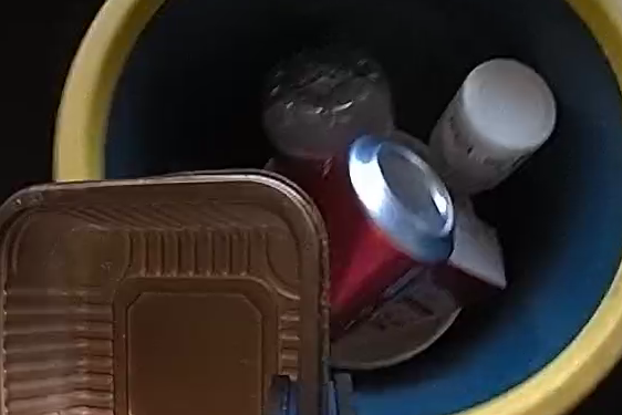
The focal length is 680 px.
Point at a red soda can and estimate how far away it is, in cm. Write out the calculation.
Location: (383, 203)
Edge pixels: (355, 141), (399, 289)
Apparent size = √((399 - 355)² + (289 - 141)²) = 154 px
Physical size ≈ 6.5 cm
Depth = focal length · physical size / apparent size = 680 · 6.5 / 154 = 28.7 cm
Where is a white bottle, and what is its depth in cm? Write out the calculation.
Location: (500, 117)
Edge pixels: (458, 91), (523, 161)
Apparent size = √((523 - 458)² + (161 - 91)²) = 96 px
Physical size ≈ 4.2 cm
Depth = focal length · physical size / apparent size = 680 · 4.2 / 96 = 29.8 cm
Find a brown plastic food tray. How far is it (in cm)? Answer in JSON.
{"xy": [144, 312], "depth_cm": 13.2}
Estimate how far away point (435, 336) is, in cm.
35.8
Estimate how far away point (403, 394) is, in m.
0.28
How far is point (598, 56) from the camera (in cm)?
25.5
